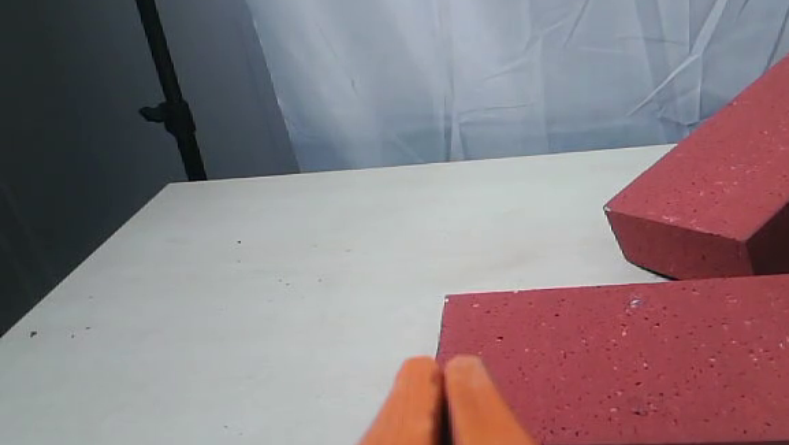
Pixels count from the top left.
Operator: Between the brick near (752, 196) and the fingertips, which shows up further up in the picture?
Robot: The brick near (752, 196).
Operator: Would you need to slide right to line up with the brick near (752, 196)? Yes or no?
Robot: Yes.
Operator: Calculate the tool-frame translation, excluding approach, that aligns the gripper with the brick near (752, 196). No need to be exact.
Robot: Right: 19 cm and down: 5 cm.
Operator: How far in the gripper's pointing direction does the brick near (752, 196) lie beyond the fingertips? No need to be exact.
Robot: Roughly 29 cm.
